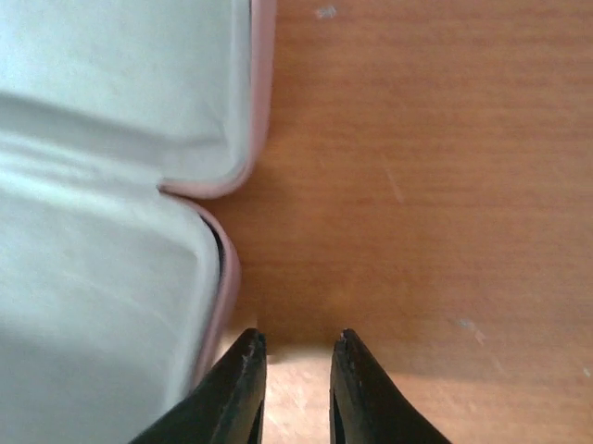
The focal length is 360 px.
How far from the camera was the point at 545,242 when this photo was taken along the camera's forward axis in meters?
0.086

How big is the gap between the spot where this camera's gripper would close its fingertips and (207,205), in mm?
44

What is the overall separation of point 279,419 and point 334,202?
65 millimetres

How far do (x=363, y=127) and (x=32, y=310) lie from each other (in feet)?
0.330

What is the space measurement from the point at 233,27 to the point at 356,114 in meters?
0.034

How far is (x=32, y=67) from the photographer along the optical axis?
3.57 inches

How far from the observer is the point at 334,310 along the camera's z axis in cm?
9.6

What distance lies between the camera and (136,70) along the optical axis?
87 mm

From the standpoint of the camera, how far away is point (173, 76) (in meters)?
0.085

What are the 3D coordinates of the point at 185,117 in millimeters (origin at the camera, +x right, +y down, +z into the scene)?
(-26, -24, 85)

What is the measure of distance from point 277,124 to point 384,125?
26mm

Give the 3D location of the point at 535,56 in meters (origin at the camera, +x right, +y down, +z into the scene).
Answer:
(0.053, -0.036, 0.080)

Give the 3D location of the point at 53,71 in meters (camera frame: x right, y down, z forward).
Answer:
(-0.061, -0.037, 0.090)

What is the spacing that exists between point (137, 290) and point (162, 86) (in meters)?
0.052

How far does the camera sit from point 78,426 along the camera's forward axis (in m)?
0.101

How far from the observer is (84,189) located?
8.8 centimetres

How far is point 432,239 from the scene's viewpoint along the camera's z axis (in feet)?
0.294

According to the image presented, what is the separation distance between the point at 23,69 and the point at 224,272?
74 millimetres

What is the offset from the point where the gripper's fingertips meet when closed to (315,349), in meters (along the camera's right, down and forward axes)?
(0.004, 0.002, 0.003)

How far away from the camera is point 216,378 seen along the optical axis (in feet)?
0.217

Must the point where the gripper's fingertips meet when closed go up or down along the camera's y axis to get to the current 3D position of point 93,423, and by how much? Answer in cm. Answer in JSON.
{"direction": "down", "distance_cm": 2.4}

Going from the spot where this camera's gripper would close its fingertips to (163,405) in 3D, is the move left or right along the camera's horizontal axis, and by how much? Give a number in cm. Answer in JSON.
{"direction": "left", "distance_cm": 3.7}
